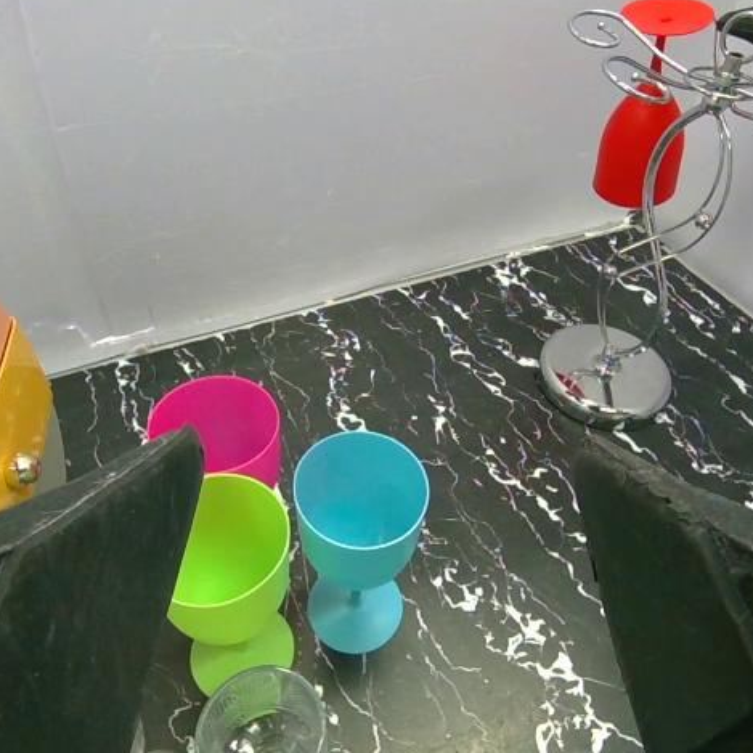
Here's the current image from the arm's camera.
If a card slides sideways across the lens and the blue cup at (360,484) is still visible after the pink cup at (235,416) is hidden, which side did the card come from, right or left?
left

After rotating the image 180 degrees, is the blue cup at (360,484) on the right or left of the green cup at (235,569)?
left

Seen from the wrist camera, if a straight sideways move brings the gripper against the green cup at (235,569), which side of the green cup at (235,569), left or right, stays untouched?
left

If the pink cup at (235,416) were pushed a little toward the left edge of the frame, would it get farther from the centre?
yes

